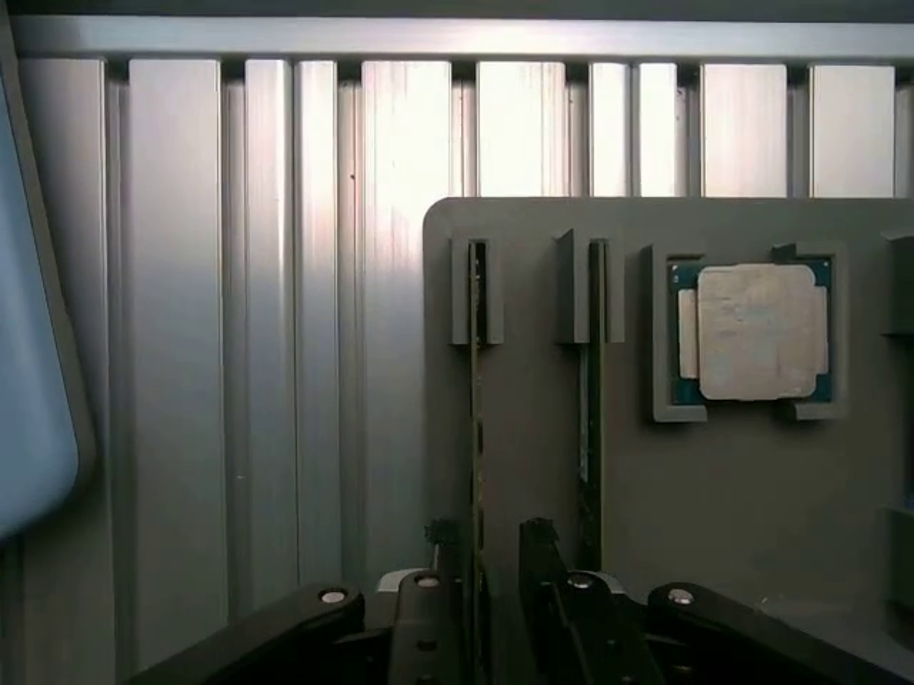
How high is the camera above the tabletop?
Approximately 19.5 centimeters.
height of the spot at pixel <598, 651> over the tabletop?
Approximately 11.5 centimeters.
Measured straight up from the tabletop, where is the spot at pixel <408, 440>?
Approximately 0.0 centimeters.
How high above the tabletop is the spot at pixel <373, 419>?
Approximately 0.0 centimeters.
